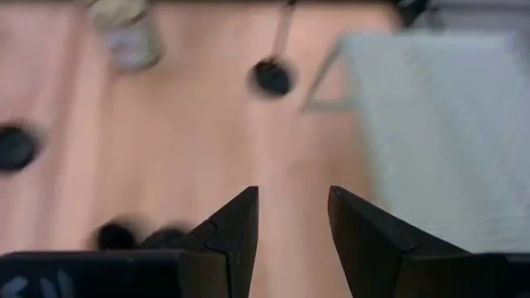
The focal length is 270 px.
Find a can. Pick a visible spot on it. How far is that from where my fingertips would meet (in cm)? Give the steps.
Where the fingertips would meet: pixel (293, 197), depth ~ 10.9 cm
Can: pixel (122, 21), depth ~ 31.0 cm
Ahead = object depth - fingertip depth = 31.0 - 10.9 = 20.1 cm
Right of the fingertips ~ -18.0 cm
Down from the fingertips ~ -17.1 cm
Straight-line distance = sqrt(ahead**2 + right**2 + down**2) = sqrt(20.1**2 + (-18.0)**2 + (-17.1)**2) = 31.9 cm
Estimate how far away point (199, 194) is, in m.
0.324
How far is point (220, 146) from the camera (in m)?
0.351
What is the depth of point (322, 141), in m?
0.374
